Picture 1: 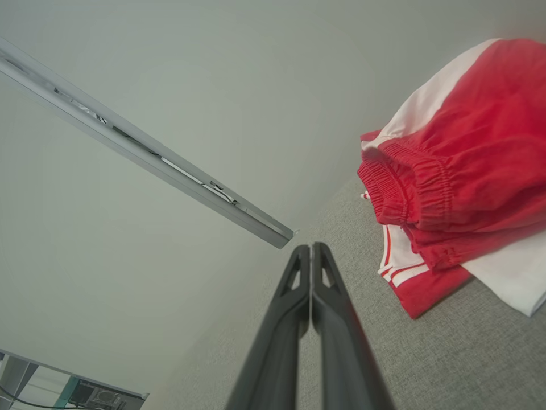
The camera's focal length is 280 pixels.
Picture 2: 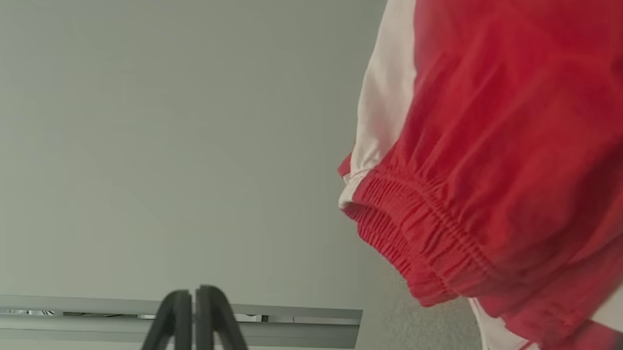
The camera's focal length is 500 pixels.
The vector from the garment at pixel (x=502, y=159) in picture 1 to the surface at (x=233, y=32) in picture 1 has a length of 57.6cm.
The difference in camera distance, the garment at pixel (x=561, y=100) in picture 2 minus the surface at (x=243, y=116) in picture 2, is -50.0cm.
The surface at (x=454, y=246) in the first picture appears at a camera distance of 16.9cm.
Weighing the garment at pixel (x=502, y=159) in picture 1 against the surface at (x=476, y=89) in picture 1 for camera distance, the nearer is the garment at pixel (x=502, y=159) in picture 1.
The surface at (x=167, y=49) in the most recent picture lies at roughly 64.4cm from the camera.
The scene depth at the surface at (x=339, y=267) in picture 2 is 76.5cm.
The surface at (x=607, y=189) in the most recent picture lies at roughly 17.6cm from the camera.
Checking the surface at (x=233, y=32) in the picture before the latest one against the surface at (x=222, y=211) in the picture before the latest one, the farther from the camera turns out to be the surface at (x=222, y=211) in the picture before the latest one.
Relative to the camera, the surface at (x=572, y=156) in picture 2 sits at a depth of 17.4cm.
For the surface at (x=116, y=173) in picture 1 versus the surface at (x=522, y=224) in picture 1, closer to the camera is the surface at (x=522, y=224) in picture 1.
